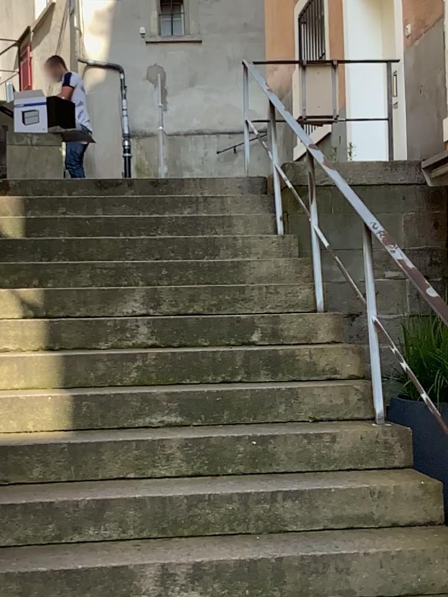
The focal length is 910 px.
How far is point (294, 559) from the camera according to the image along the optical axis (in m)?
3.24

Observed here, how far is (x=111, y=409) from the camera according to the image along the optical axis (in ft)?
13.0

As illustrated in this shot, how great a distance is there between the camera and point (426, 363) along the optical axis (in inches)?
188

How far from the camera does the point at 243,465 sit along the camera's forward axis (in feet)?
12.1

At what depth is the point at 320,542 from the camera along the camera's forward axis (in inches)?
131

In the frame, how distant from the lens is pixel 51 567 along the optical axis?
3.11 meters

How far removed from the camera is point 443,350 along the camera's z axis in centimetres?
480

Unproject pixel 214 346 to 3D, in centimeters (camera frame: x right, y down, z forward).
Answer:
(-5, 24, 459)

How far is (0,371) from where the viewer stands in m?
4.20

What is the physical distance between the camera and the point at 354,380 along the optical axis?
14.7 ft
